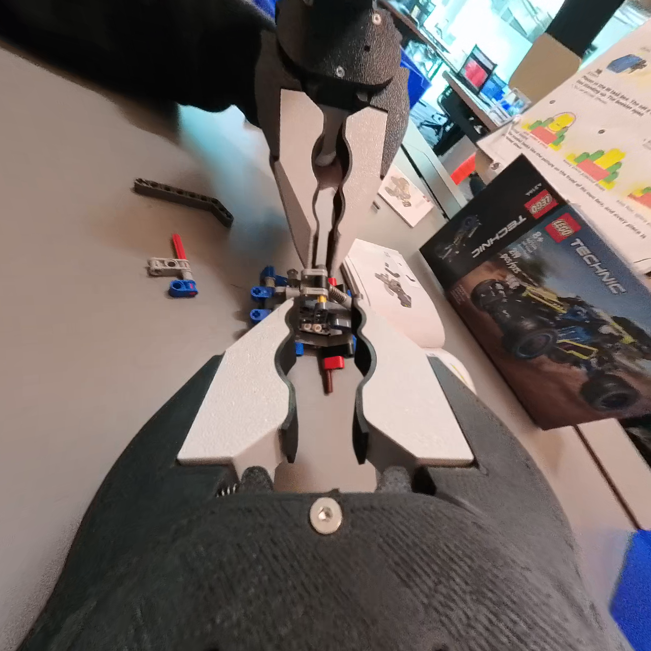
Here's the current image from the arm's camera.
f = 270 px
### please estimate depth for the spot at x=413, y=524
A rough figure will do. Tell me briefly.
Depth: 0.05 m.

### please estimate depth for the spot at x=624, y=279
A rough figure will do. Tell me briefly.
Depth: 0.23 m.

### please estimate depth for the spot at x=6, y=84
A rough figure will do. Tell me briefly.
Depth: 0.18 m.

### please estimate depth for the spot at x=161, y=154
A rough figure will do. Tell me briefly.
Depth: 0.22 m.

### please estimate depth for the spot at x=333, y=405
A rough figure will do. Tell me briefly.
Depth: 0.19 m.

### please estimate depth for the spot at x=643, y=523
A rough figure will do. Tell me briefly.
Depth: 0.33 m.

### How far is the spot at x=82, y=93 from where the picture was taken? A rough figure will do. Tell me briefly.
Maybe 0.21 m.

